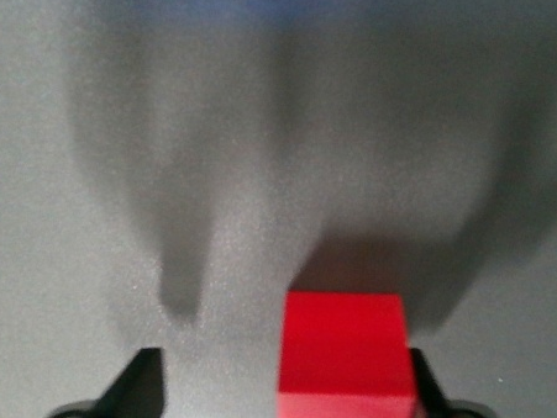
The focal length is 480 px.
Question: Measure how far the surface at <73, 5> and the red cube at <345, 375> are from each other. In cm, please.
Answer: Close to 10.7 cm.

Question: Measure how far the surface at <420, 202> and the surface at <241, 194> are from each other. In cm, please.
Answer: Close to 4.7 cm.

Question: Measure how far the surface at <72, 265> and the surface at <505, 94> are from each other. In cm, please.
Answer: Close to 13.0 cm.

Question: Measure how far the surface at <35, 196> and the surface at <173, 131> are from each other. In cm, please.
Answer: Close to 4.7 cm.

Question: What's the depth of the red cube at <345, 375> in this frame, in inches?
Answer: Its depth is about 4.8 in.

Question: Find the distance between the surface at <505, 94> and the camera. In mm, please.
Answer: I'd estimate 105 mm.

